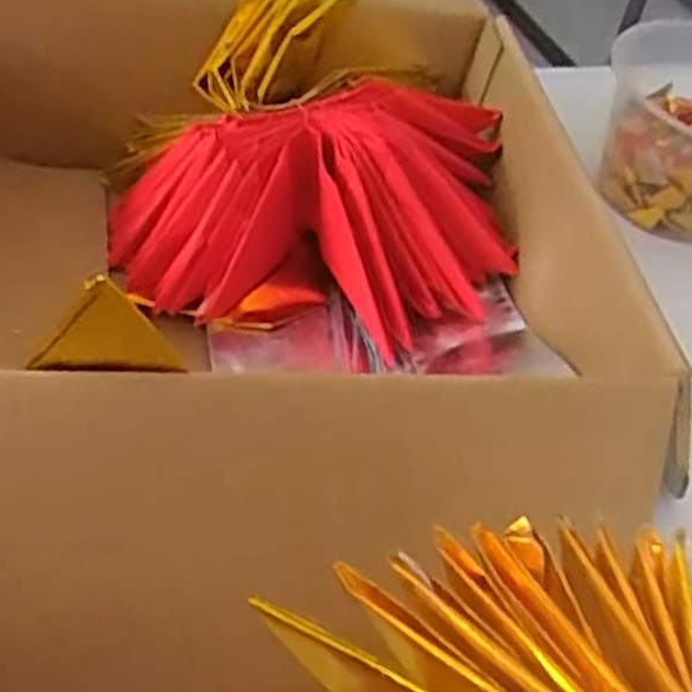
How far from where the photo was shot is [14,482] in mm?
294

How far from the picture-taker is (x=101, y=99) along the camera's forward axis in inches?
19.75

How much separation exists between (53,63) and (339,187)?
177mm

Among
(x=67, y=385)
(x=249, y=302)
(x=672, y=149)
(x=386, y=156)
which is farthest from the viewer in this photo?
(x=672, y=149)

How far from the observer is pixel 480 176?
0.50 m

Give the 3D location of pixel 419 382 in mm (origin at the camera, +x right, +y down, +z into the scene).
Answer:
(25, 14, 320)

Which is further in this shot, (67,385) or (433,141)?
(433,141)

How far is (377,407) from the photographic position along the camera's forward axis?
318 millimetres

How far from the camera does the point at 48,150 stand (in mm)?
529

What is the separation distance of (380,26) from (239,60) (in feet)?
0.27

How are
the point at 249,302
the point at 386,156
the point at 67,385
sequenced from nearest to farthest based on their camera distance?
the point at 67,385 → the point at 386,156 → the point at 249,302

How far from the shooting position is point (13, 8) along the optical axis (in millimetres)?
452

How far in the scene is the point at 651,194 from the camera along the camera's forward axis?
585 mm

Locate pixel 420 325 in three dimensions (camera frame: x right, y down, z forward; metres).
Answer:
(0.036, -0.009, 0.461)

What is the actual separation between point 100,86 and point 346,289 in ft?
0.59

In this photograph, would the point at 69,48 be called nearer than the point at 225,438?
No

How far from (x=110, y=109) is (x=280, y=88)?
0.10 metres

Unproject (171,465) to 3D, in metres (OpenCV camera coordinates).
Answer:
(-0.062, 0.042, 0.311)

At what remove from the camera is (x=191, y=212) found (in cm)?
43.1

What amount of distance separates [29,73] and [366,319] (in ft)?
0.73

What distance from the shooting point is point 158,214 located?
44.9 centimetres

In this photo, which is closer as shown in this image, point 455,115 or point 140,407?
point 140,407
